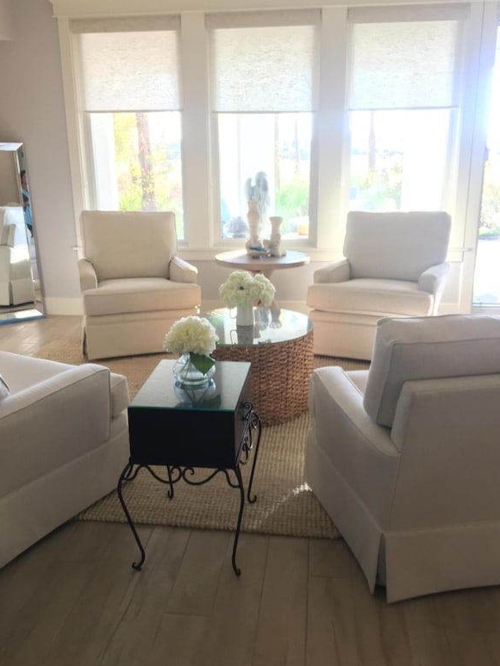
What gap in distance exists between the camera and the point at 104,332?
3.94 metres

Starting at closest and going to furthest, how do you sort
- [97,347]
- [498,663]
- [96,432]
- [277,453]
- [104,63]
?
1. [498,663]
2. [96,432]
3. [277,453]
4. [97,347]
5. [104,63]

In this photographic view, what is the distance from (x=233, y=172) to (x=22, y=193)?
1.75 metres

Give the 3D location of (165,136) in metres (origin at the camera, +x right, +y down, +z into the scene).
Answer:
(-0.68, -1.60, 4.86)

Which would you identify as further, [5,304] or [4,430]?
[5,304]

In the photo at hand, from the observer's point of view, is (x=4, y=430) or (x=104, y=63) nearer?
(x=4, y=430)

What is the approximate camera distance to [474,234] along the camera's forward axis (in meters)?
4.70

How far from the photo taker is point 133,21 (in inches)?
179

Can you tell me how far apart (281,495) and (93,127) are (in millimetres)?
3708

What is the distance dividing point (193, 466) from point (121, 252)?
270 centimetres

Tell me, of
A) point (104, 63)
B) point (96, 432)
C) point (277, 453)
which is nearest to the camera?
point (96, 432)

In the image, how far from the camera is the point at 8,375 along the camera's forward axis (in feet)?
8.17

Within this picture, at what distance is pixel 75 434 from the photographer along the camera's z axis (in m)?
2.21

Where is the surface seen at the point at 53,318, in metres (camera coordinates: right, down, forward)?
(-1.69, -0.13, 5.14)

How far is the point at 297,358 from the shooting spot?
305cm

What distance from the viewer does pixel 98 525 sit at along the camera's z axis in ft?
7.45

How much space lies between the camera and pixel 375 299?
12.6 feet

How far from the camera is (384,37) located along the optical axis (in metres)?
4.42

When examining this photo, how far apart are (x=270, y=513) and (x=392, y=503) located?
656 millimetres

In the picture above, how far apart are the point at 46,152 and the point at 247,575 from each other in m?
4.06

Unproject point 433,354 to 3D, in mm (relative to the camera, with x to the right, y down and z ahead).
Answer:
(503, 59, 1655)

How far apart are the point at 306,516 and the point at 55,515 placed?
0.93m
